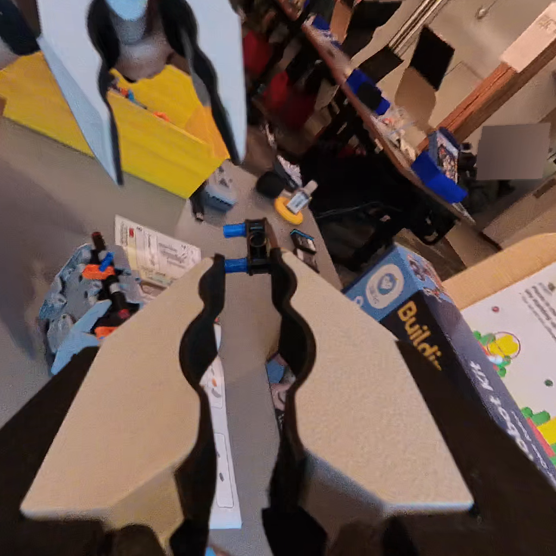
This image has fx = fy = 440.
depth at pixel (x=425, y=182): 2.382 m.
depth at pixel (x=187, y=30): 0.206 m.
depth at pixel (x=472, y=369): 0.351 m.
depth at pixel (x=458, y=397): 0.083 m.
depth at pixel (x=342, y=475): 0.067 m.
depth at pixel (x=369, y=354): 0.093 m.
